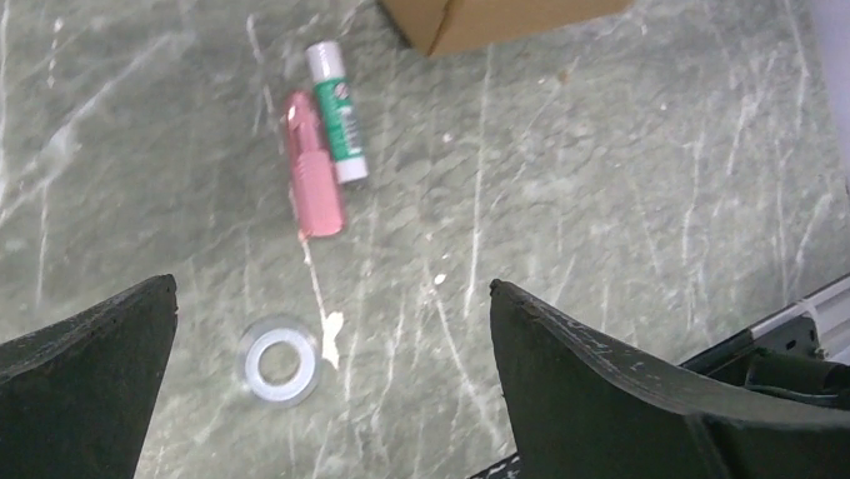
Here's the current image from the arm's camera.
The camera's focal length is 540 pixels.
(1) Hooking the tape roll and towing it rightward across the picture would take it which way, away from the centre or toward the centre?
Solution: toward the centre
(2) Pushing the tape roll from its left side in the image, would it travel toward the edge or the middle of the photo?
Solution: the middle
